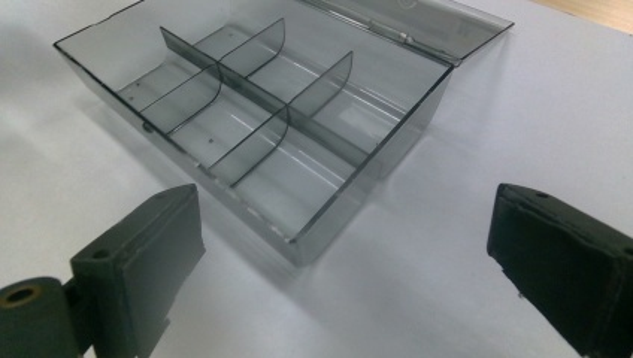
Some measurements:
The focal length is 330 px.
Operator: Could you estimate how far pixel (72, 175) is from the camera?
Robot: about 18.6 centimeters
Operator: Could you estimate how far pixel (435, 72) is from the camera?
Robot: about 17.5 centimeters
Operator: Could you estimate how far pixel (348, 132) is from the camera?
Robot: about 19.6 centimeters
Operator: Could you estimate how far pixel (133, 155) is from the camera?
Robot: about 19.2 centimeters
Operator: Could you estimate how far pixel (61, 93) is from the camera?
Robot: about 22.3 centimeters
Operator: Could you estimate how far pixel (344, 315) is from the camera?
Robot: about 14.2 centimeters
